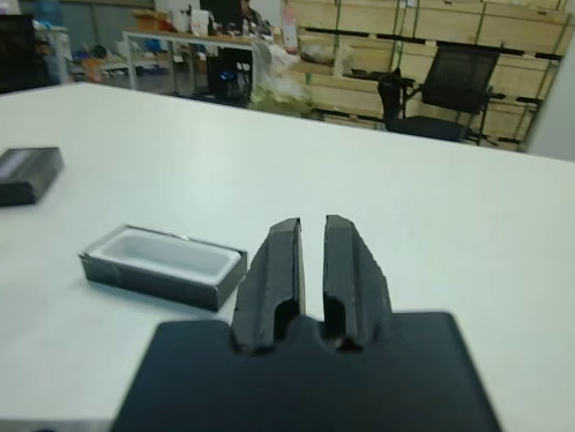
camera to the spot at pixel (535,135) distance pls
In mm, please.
around 2341 mm
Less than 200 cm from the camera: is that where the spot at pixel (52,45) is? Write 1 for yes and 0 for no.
0
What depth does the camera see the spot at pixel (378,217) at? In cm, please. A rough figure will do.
around 38 cm
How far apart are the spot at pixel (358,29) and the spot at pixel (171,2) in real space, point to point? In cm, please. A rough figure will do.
around 309 cm
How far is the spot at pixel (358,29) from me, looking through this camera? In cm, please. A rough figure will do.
around 292 cm
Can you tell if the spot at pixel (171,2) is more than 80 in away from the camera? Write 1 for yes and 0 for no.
1
